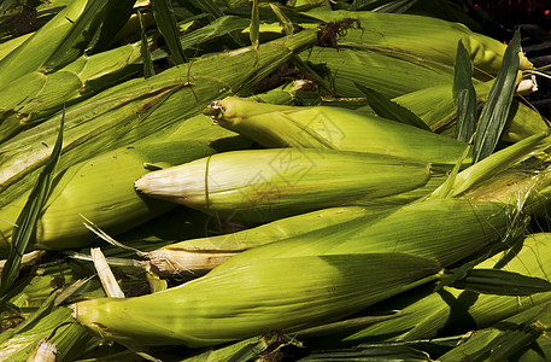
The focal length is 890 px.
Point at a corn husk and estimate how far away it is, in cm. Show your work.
Position in the image: (258, 297)
Endpoints: (81, 322), (439, 268)
Size in the image = √((439 − 81)² + (322 − 268)²) = 362 px
True size ≈ 22.0 cm
Depth = focal length × true size ÷ size in the image = 890 × 22.0 ÷ 362 = 54.1 cm
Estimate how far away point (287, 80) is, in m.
0.714
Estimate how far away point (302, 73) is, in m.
0.709
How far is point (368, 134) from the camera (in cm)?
62.3
